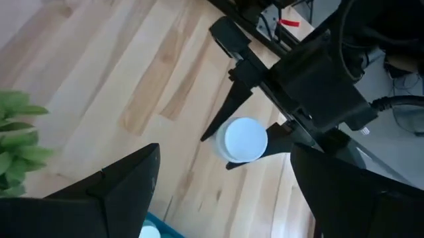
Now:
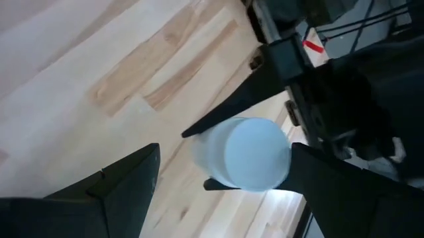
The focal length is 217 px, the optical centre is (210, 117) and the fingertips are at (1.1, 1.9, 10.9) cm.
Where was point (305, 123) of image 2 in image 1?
[279, 103]
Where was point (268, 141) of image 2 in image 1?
[251, 131]
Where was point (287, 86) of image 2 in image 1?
[258, 86]
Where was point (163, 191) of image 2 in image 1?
[197, 182]
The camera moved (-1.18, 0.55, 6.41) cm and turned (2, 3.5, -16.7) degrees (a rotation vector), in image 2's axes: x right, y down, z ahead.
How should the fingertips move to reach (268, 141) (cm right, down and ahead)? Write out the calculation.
Match in image 1: (251, 131)
Lens distortion: small
Without the rotation = (251, 131) rotated by (-2, -3.5, 16.7) degrees = (231, 148)
Shift in x = 231 - 268 = -37 px
Pixels from centre = 231 - 210 = 21 px
Depth = (focal length * move right - pixels from centre * move ahead) / shift = (217 * (-1.18) - 21 * 6.41) / (-37) = (-256.06 - 134.61) / (-37) = -390.67 / (-37) = 10.6 cm
Right of the camera = (x - centre x) * depth / focal length = (268 - 210) * 10.6 / 217 = 2.8 cm
Down from the camera = (y - centre y) * depth / focal length = (141 - 117) * 10.6 / 217 = 1.2 cm
Offset = (right, down, depth) - fingertips = (2.8, 1.2, 10.6) - (1.1, 1.9, 10.9) = (1.7, -0.7, -0.3) cm
Would the fingertips close on that exact spot? yes
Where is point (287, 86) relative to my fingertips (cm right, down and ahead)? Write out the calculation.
Match in image 1: (258, 86)
Lens distortion: small
Without the rotation = (258, 86) rotated by (-2, -3.5, 16.7) degrees = (250, 107)
Shift in x = 250 - 287 = -37 px
Pixels from centre = 250 - 210 = 40 px
Depth = (focal length * move right - pixels from centre * move ahead) / shift = (217 * (-1.18) - 40 * 6.41) / (-37) = (-256.06 - 256.4) / (-37) = -512.46 / (-37) = 13.9 cm
Right of the camera = (x - centre x) * depth / focal length = (287 - 210) * 13.9 / 217 = 4.9 cm
Down from the camera = (y - centre y) * depth / focal length = (86 - 117) * 13.9 / 217 = -2.0 cm
Offset = (right, down, depth) - fingertips = (4.9, -2.0, 13.9) - (1.1, 1.9, 10.9) = (3.8, -3.9, 3.0) cm
Would the fingertips close on that exact spot? no
